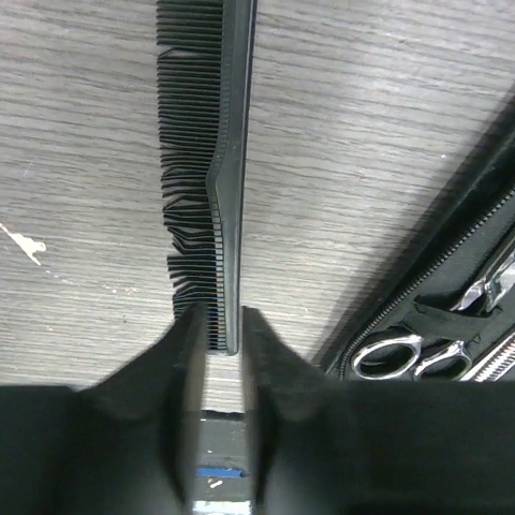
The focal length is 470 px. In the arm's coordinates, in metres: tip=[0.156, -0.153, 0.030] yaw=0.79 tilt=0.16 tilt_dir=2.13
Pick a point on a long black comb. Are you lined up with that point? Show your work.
Long black comb: at (205, 27)
Going straight down, the gripper lands at: (218, 271)
Gap right in the image ~ -0.002 m
Gap up in the image ~ 0.082 m
Image right, in the arm's axes = (cos(yaw), sin(yaw)) = (cos(0.79), sin(0.79)) = (0.704, 0.710)
Image up, in the arm's axes = (-sin(yaw), cos(yaw)) = (-0.710, 0.704)
Move = gap right * image right + gap up * image up = -0.002 * (0.704, 0.710) + 0.082 * (-0.710, 0.704) = (-0.060, 0.056) m
Goal = tip + move = (0.156, -0.153) + (-0.060, 0.056) = (0.096, -0.097) m
Distance to move = sqrt((-0.060)**2 + 0.056**2) = 0.082 m
Lined up (within 0.02 m)? 0.082 >= 0.02, so no
